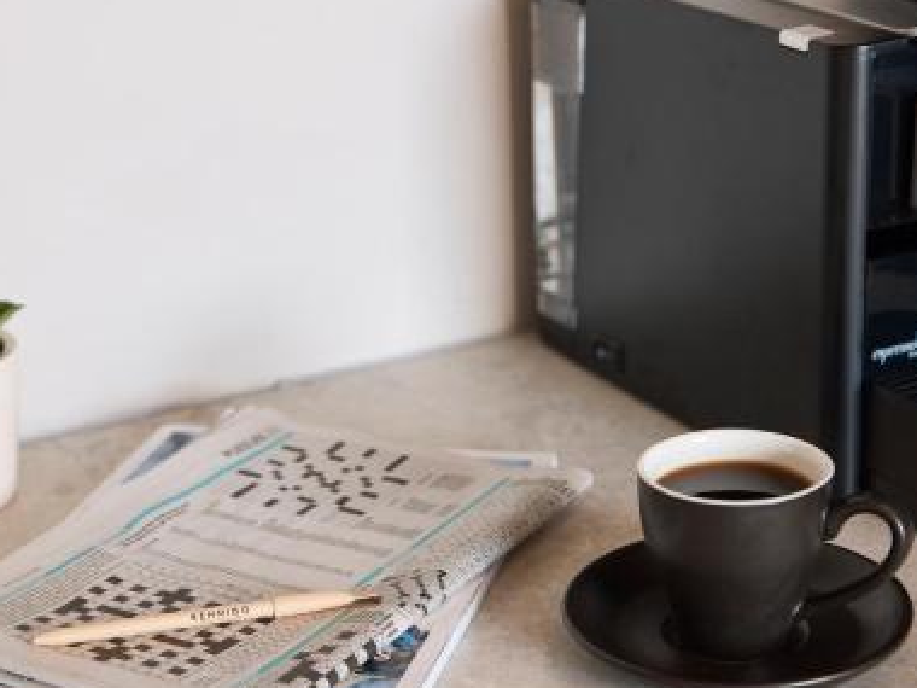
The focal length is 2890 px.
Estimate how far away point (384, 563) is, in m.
1.327
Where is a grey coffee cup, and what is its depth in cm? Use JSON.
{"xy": [749, 541], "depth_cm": 120.8}
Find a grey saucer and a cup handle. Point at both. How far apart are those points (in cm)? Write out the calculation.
Grey saucer: at (795, 669), depth ≈ 122.2 cm
Cup handle: at (886, 563), depth ≈ 123.7 cm
Gap in the image plane ≈ 6.0 cm
Depth gap = 123.7 − 122.2 = 1.5 cm
Straight-line distance = √(gap in the image plane² + depth gap²) = √(6.0² + 1.5²) = 6.2 cm
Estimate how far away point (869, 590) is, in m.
1.241
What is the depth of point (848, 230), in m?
1.351
